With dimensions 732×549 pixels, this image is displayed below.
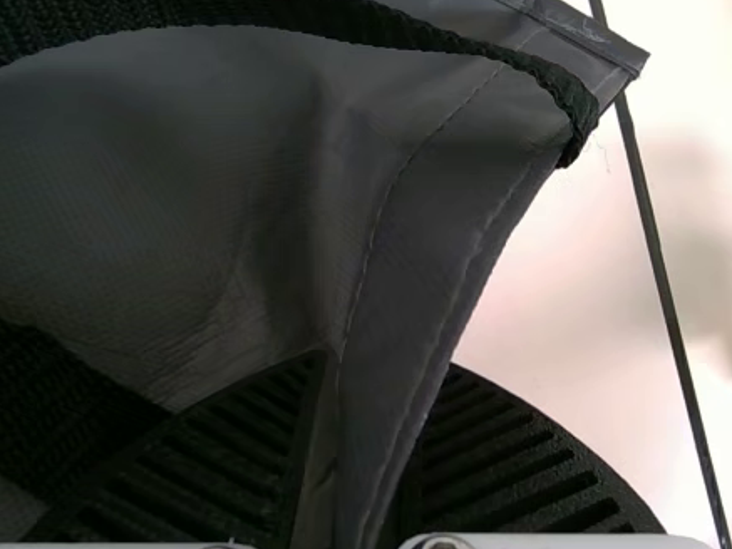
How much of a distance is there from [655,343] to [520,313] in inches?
5.76

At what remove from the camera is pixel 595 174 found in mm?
496

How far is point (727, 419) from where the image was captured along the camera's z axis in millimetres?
530

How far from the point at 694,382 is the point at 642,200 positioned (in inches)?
6.14

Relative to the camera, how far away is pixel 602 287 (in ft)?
1.559

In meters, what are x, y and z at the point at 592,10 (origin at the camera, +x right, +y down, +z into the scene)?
(0.187, -0.217, 0.537)

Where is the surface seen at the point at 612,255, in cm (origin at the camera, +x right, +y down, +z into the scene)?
(18.8, -1.5, 48.8)

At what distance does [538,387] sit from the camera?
1.385 ft

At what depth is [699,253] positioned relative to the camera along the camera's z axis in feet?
1.815

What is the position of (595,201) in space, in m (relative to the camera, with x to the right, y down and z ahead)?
(0.175, -0.055, 0.490)

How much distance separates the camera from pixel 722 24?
65.3cm

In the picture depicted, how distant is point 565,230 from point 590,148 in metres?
0.080

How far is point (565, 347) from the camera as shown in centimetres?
44.3

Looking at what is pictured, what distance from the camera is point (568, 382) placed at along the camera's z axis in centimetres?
43.6

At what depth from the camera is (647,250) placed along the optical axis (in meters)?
0.513
